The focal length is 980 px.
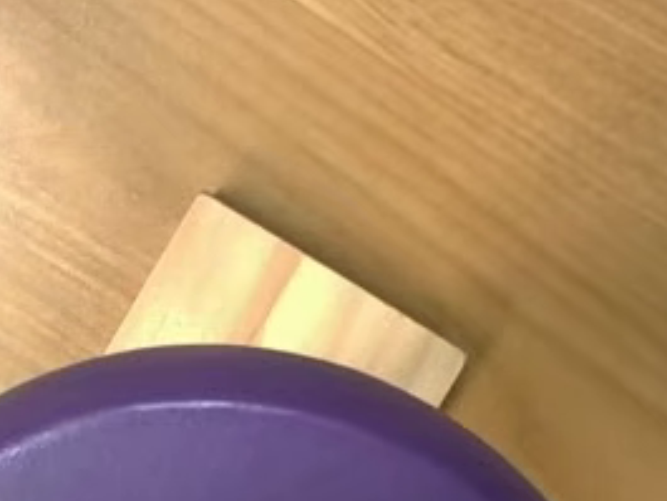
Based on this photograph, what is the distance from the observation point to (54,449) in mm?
71

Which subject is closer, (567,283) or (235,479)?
(235,479)

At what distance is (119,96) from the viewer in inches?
10.67

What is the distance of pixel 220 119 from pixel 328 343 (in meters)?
0.07

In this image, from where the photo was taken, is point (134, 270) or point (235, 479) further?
point (134, 270)

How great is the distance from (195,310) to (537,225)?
98 millimetres

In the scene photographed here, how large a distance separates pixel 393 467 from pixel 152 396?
19 mm

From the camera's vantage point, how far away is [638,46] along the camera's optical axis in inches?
11.04

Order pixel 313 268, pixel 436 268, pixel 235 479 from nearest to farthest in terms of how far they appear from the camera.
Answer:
pixel 235 479 < pixel 313 268 < pixel 436 268

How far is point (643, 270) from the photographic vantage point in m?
0.28

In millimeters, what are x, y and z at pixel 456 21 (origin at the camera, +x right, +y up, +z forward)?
(32, 61, 276)

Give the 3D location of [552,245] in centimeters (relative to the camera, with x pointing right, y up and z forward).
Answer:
(6.0, 0.1, 28.2)

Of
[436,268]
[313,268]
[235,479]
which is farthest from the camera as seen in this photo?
[436,268]

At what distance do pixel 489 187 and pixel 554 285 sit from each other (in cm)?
3.3

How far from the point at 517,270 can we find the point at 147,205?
0.10 meters

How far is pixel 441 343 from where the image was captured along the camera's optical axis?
262 mm

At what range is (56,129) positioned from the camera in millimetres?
270

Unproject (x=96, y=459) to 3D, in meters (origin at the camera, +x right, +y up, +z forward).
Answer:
(-0.018, -0.016, 0.072)

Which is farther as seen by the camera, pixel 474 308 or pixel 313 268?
pixel 474 308

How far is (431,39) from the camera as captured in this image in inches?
10.88

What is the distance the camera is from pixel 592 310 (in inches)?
11.18

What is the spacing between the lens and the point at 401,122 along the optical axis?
0.909ft

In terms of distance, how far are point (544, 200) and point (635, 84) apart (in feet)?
0.13
